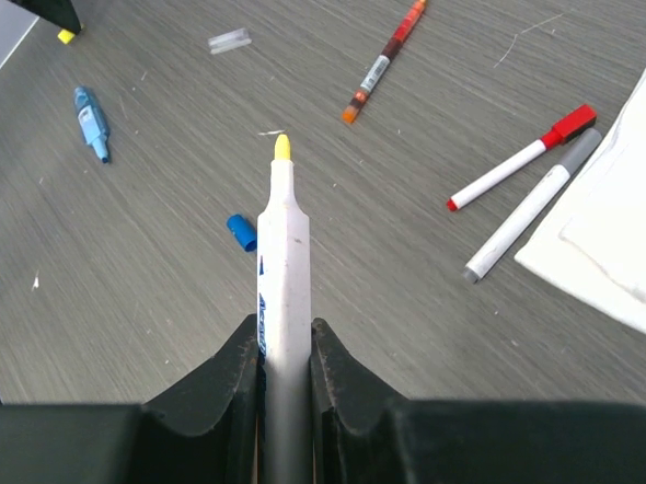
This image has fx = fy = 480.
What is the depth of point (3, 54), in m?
0.703
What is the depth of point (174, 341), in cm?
39.9
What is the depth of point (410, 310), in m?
0.324
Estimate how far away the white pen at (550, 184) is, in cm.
29.9
